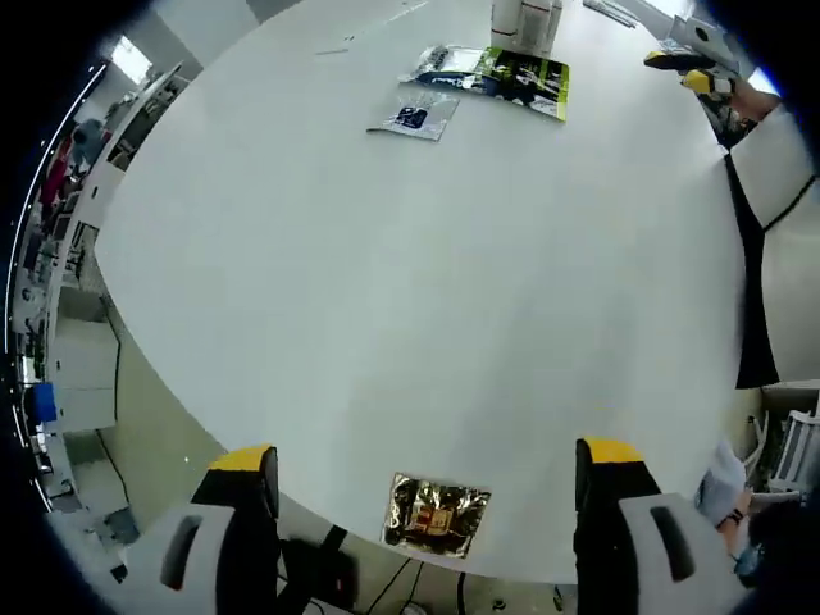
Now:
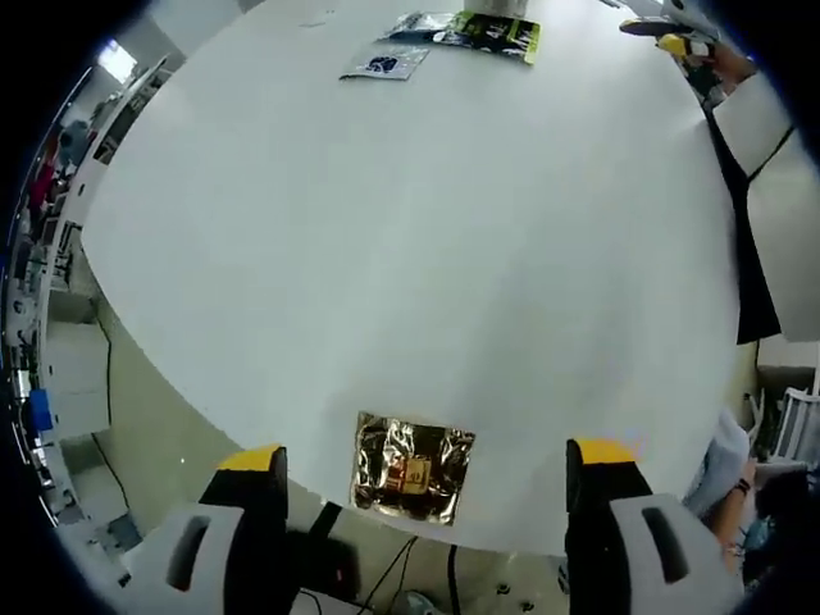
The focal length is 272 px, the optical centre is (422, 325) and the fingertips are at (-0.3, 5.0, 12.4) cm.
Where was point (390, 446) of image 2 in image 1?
[420, 501]
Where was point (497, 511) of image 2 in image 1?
[503, 547]
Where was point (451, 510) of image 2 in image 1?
[466, 546]
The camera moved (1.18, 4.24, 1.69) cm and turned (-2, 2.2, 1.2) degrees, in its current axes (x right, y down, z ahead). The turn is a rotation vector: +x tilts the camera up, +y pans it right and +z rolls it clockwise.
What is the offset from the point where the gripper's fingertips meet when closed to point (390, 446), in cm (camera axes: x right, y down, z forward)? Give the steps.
Match in image 1: (420, 501)
Lens distortion: too large to triangulate
Depth by eye ≈ 13.6 cm
Right of the camera ≈ -1.7 cm
Down from the camera ≈ 6.6 cm
From the fingertips = (right, down, depth) - fingertips = (-1.7, 6.6, 13.6) - (-0.3, 5.0, 12.4) = (-1.4, 1.6, 1.2) cm
Would closing now pinch that exact spot? maybe
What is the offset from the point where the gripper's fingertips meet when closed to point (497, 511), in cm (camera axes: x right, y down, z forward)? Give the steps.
Match in image 1: (503, 547)
Lens distortion: too large to triangulate
Depth by eye ≈ 13.2 cm
Right of the camera ≈ 4.6 cm
Down from the camera ≈ 11.4 cm
From the fingertips = (right, down, depth) - fingertips = (4.6, 11.4, 13.2) - (-0.3, 5.0, 12.4) = (4.9, 6.4, 0.8) cm
Would closing now pinch that exact spot? no
